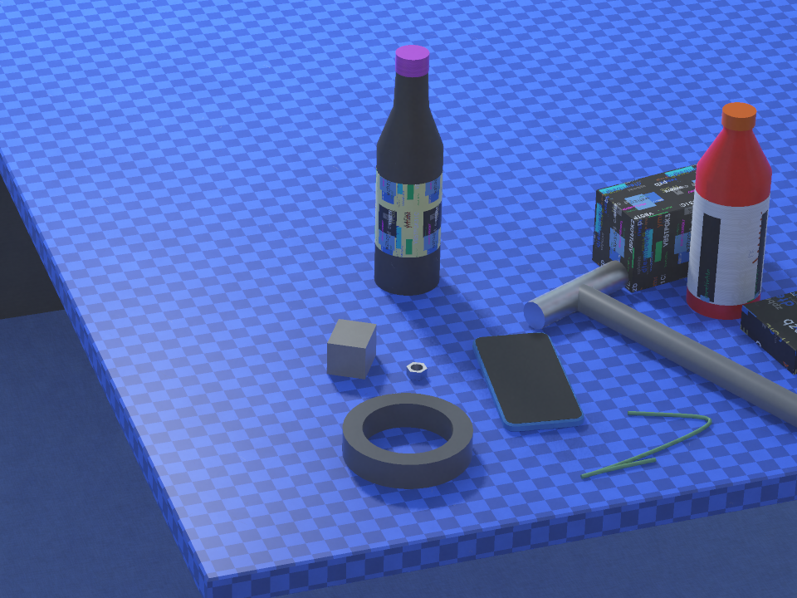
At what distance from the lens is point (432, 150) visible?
270.4cm

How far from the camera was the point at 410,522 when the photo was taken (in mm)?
2461

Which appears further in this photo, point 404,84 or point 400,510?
point 404,84

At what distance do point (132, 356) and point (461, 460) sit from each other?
0.335 meters

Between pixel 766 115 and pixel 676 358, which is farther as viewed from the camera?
pixel 766 115

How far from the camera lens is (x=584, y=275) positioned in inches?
108.52

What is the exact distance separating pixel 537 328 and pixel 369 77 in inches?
20.41

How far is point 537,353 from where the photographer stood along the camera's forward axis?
267.2cm

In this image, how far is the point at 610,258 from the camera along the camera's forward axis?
9.179ft

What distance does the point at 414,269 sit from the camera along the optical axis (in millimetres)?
2755

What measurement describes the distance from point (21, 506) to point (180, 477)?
154.5 cm

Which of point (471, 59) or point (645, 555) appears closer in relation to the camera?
point (471, 59)

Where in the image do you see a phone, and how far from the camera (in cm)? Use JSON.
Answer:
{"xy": [527, 382], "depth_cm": 263.1}

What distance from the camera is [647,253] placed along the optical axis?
2767 mm

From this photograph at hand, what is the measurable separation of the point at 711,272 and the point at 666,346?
0.318ft

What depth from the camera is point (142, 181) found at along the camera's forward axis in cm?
294.3

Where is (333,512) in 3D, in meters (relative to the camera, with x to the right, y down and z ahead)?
(-0.053, 0.174, 2.470)

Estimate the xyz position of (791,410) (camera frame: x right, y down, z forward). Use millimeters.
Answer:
(333, 95, 2580)
